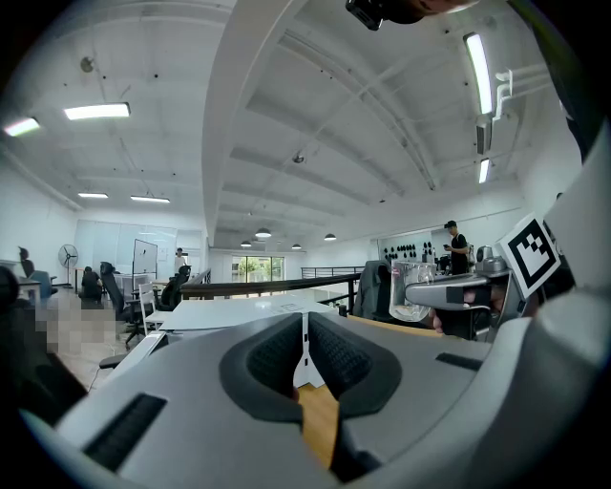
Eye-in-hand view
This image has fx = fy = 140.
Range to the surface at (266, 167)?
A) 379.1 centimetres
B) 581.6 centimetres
A
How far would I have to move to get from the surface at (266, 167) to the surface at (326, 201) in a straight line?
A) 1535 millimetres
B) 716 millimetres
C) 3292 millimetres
C
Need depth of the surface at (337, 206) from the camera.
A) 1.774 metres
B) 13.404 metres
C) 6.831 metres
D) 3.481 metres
C
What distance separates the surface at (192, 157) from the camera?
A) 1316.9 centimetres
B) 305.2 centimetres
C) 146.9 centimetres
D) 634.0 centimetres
B
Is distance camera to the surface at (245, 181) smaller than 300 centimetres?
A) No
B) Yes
A
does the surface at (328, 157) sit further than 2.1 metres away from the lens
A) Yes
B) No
A
